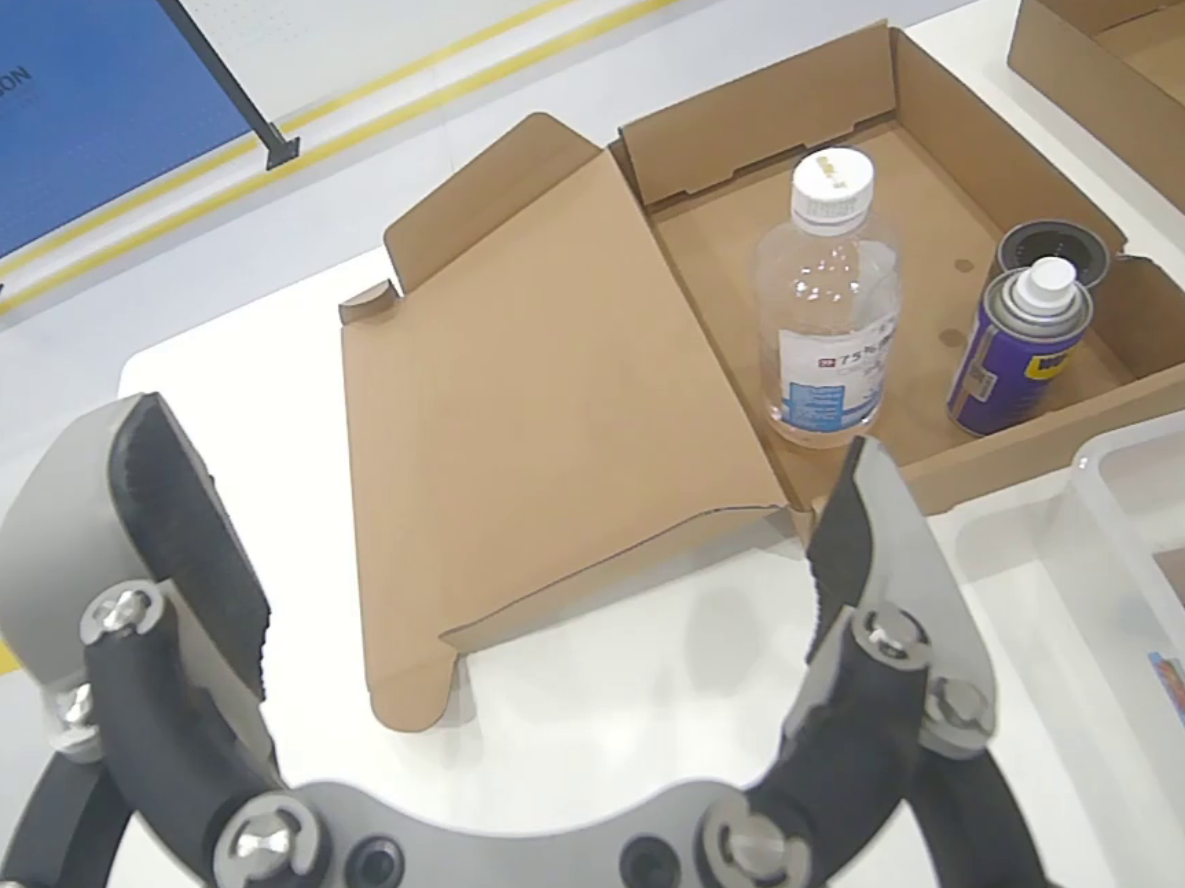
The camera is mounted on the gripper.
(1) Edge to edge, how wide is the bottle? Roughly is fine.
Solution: 6 cm
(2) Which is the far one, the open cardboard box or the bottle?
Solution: the open cardboard box
